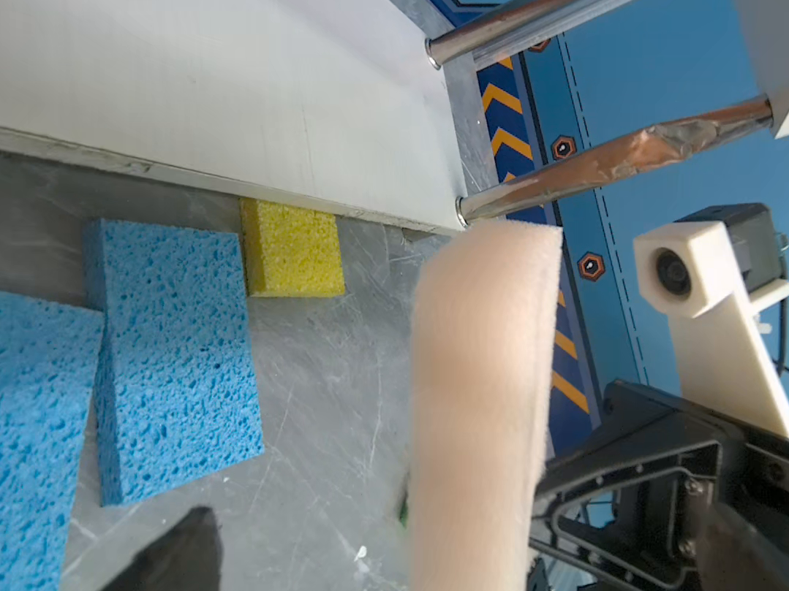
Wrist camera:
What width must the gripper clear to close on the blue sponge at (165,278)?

roughly 2.9 inches

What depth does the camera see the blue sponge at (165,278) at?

roughly 9.8 inches

